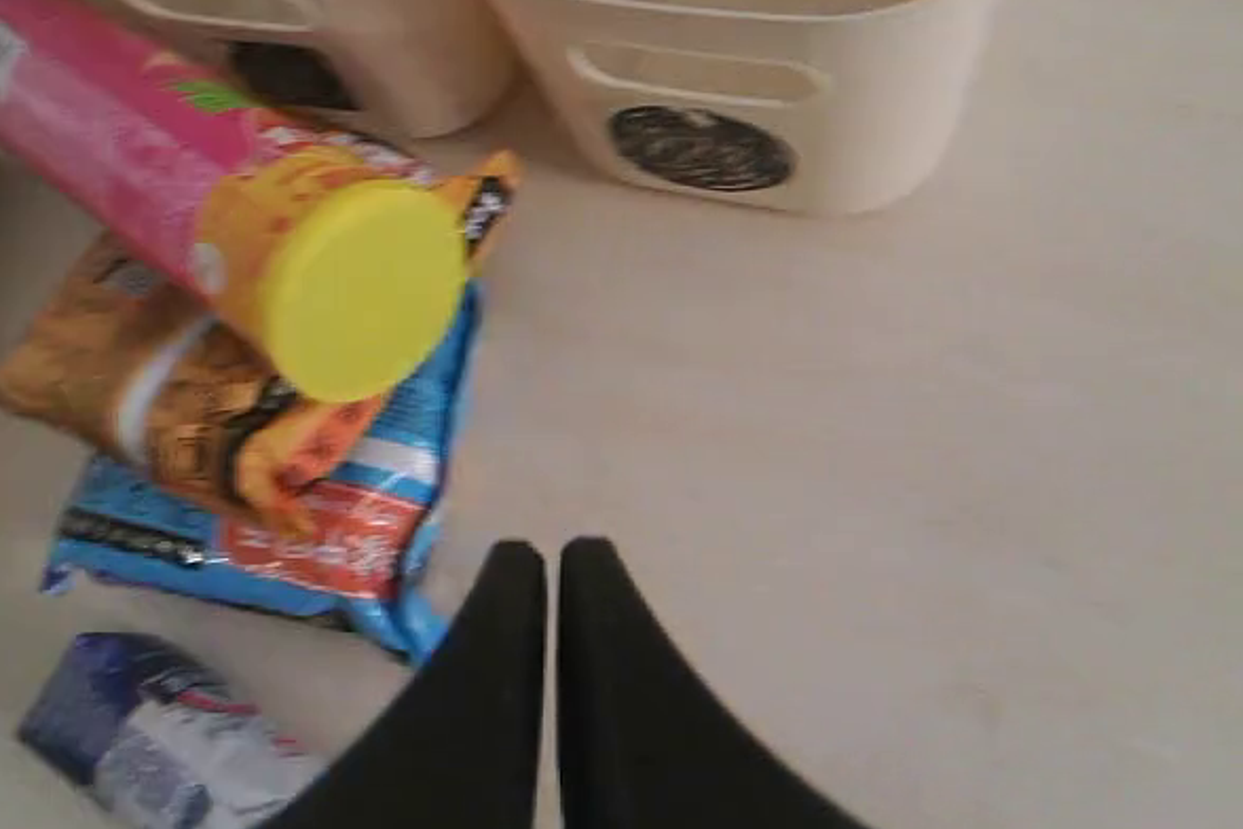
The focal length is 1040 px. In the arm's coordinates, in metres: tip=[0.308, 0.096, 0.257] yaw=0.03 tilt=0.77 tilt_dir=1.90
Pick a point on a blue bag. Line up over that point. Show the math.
Blue bag: pixel (347, 527)
Where the gripper would land: (749, 700)
Error right in the picture ≈ -0.129 m
Error up in the picture ≈ 0.053 m
Picture right, in the arm's axes = (cos(yaw), sin(yaw)) = (cos(0.03), sin(0.03)) = (1.000, 0.030)
Picture up, in the arm's axes = (-sin(yaw), cos(yaw)) = (-0.030, 1.000)
Move = error right × picture right + error up × picture up = -0.129 × (1.000, 0.030) + 0.053 × (-0.030, 1.000) = (-0.131, 0.049) m
New position = tip + move = (0.308, 0.096) + (-0.131, 0.049) = (0.177, 0.145) m
Length of the move = √((-0.131)² + 0.049²) = 0.140 m
Lined up already (within 0.02 m)? 0.140 ≥ 0.02, so no
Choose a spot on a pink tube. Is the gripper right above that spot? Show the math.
Pink tube: pixel (189, 187)
Where the gripper would land: (749, 700)
Error right in the picture ≈ -0.144 m
Error up in the picture ≈ 0.136 m
Picture right, in the arm's axes = (cos(yaw), sin(yaw)) = (cos(0.03), sin(0.03)) = (1.000, 0.030)
Picture up, in the arm's axes = (-sin(yaw), cos(yaw)) = (-0.030, 1.000)
Move = error right × picture right + error up × picture up = -0.144 × (1.000, 0.030) + 0.136 × (-0.030, 1.000) = (-0.148, 0.132) m
New position = tip + move = (0.308, 0.096) + (-0.148, 0.132) = (0.160, 0.228) m
Length of the move = √((-0.148)² + 0.132²) = 0.198 m
Lined up (within 0.02 m)? 0.198 ≥ 0.02, so no
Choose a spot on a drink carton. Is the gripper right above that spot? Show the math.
Drink carton: pixel (165, 749)
Where the gripper would land: (749, 700)
Error right in the picture ≈ -0.189 m
Error up in the picture ≈ -0.017 m
Picture right, in the arm's axes = (cos(yaw), sin(yaw)) = (cos(0.03), sin(0.03)) = (1.000, 0.030)
Picture up, in the arm's axes = (-sin(yaw), cos(yaw)) = (-0.030, 1.000)
Move = error right × picture right + error up × picture up = -0.189 × (1.000, 0.030) + (-0.017) × (-0.030, 1.000) = (-0.188, -0.023) m
New position = tip + move = (0.308, 0.096) + (-0.188, -0.023) = (0.120, 0.073) m
Length of the move = √((-0.188)² + (-0.023)²) = 0.189 m
Lined up (within 0.02 m)? 0.189 ≥ 0.02, so no
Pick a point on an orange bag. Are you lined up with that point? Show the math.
Orange bag: pixel (123, 366)
Where the gripper would land: (749, 700)
Error right in the picture ≈ -0.195 m
Error up in the picture ≈ 0.102 m
Picture right, in the arm's axes = (cos(yaw), sin(yaw)) = (cos(0.03), sin(0.03)) = (1.000, 0.030)
Picture up, in the arm's axes = (-sin(yaw), cos(yaw)) = (-0.030, 1.000)
Move = error right × picture right + error up × picture up = -0.195 × (1.000, 0.030) + 0.102 × (-0.030, 1.000) = (-0.198, 0.096) m
New position = tip + move = (0.308, 0.096) + (-0.198, 0.096) = (0.110, 0.192) m
Length of the move = √((-0.198)² + 0.096²) = 0.220 m
Lined up (within 0.02 m)? 0.220 ≥ 0.02, so no
